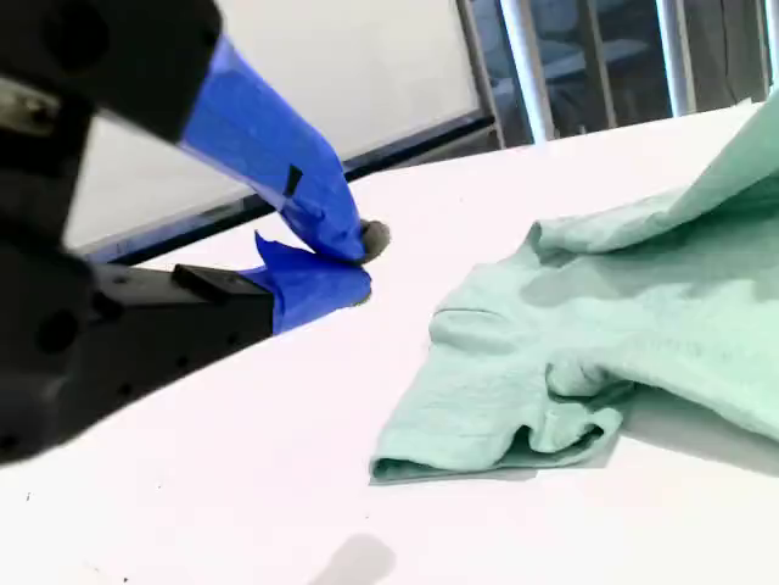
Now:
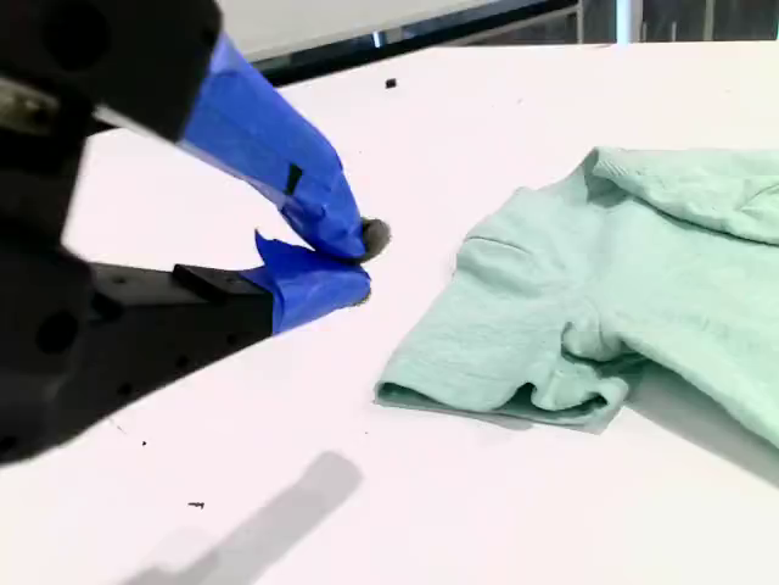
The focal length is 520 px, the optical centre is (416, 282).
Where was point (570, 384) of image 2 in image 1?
[564, 422]
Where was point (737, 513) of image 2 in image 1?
[762, 517]
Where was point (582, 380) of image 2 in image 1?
[575, 416]
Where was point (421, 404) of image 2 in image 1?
[419, 475]
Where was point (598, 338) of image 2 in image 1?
[580, 373]
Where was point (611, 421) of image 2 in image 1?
[613, 452]
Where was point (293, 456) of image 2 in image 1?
[290, 559]
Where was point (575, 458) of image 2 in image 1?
[588, 497]
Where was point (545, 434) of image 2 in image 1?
[553, 477]
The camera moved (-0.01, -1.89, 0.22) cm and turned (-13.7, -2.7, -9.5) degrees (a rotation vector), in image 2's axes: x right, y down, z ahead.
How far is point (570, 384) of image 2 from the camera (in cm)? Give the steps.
In image 1: (564, 422)
Lens distortion: too large to triangulate
Depth by eye ≈ 16.1 cm
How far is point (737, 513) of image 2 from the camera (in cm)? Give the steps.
In image 1: (762, 517)
Lens distortion: too large to triangulate
Depth by eye ≈ 12.5 cm
